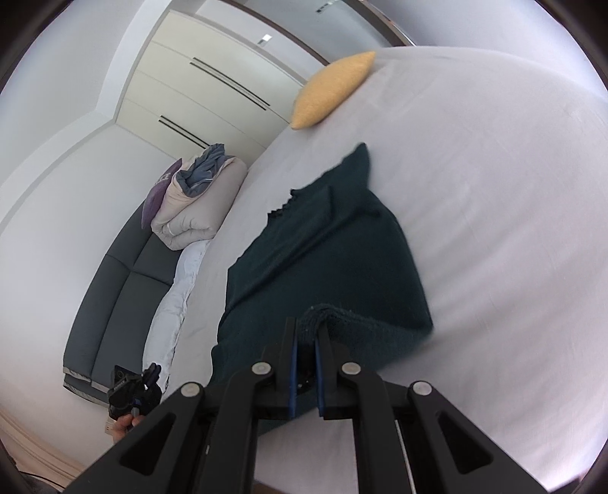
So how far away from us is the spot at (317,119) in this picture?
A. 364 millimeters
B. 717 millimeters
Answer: B
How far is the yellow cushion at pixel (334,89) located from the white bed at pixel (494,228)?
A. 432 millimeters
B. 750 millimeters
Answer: B
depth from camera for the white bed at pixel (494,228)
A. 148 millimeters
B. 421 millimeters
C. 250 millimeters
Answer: A
